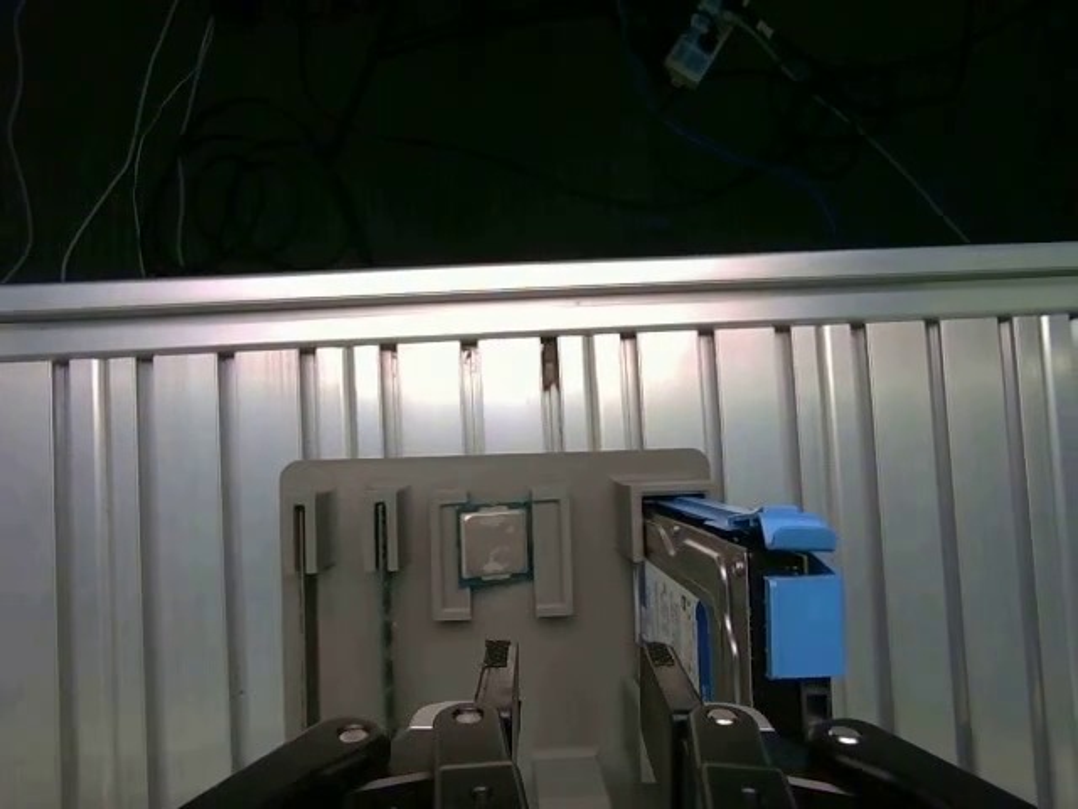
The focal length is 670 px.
To shift the view from the disk toward the chip @ (x=494, y=543), should the camera pan left or right?
Left.
If the chip @ (x=494, y=543) slides right in the image, does the sideways gap between it and the disk get smaller?
Yes.
Which side of centre, right or left, is the only one the part of the grey holder @ (x=337, y=481) is absent from?
Right.
Of the statements the disk is nearer or the chip @ (x=494, y=543) is nearer, regarding closeness to the lens, which one holds?
The disk is nearer.
